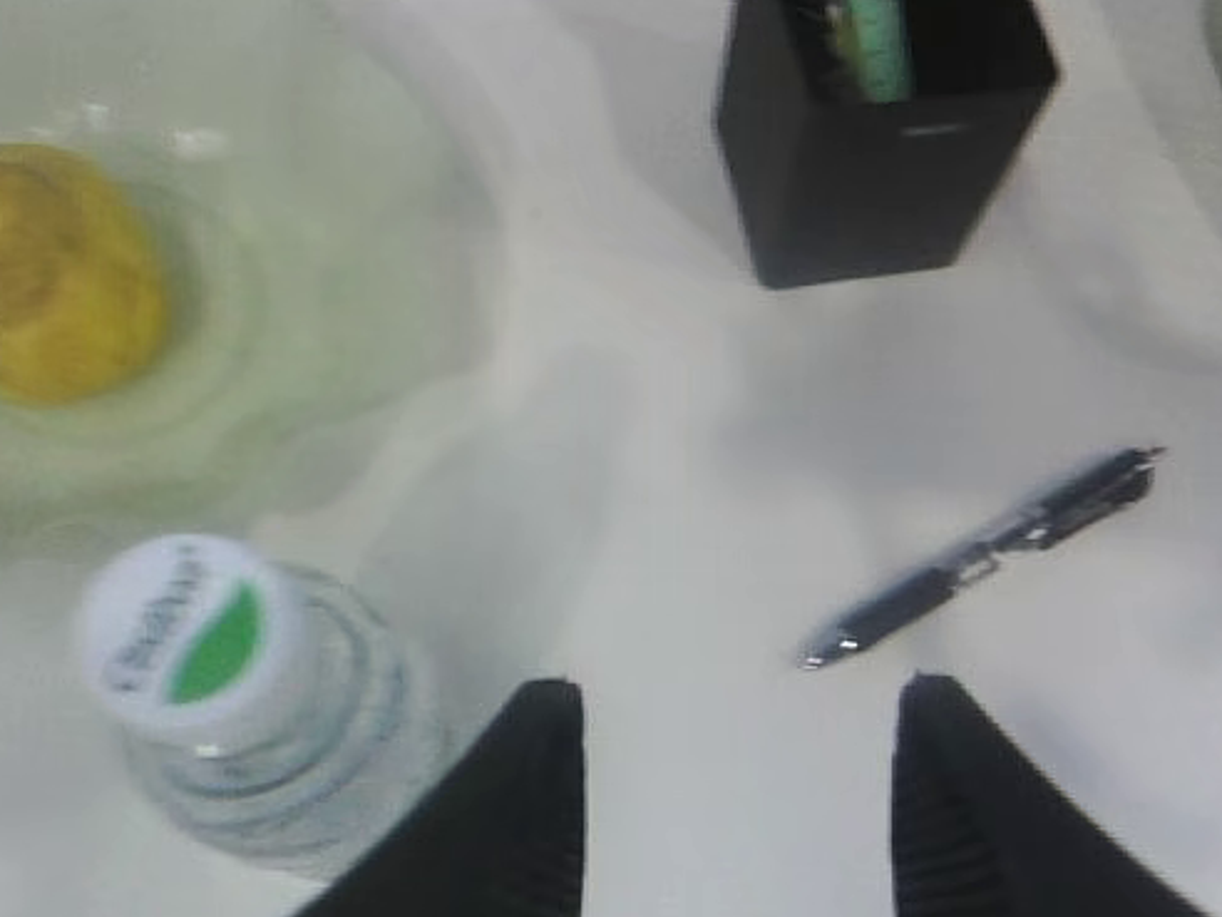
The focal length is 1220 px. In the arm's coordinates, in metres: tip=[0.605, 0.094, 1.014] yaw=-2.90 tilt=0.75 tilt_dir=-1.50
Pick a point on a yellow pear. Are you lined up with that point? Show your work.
Yellow pear: at (36, 274)
Where the gripper would land if it went straight down: (595, 863)
Error right in the picture ≈ -0.155 m
Error up in the picture ≈ 0.141 m
Picture right, in the arm's axes = (cos(yaw), sin(yaw)) = (cos(-2.90), sin(-2.90)) = (-0.971, -0.239)
Picture up, in the arm's axes = (-sin(yaw), cos(yaw)) = (0.239, -0.971)
Move = error right × picture right + error up × picture up = -0.155 × (-0.971, -0.239) + 0.141 × (0.239, -0.971) = (0.184, -0.100) m
New position = tip + move = (0.605, 0.094) + (0.184, -0.100) = (0.789, -0.006) m
Length of the move = √(0.184² + (-0.100)²) = 0.209 m
Lined up (within 0.02 m)? 0.209 ≥ 0.02, so no
